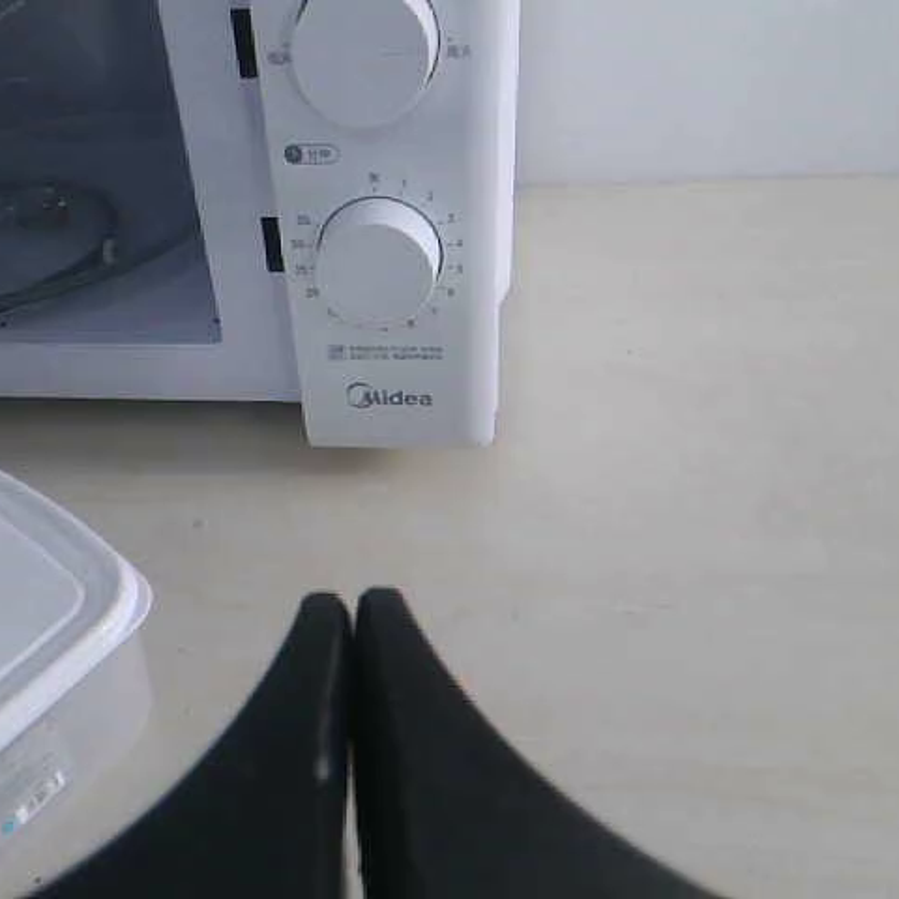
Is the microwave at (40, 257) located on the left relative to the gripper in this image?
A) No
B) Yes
B) Yes
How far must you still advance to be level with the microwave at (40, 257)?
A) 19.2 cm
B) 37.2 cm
B) 37.2 cm
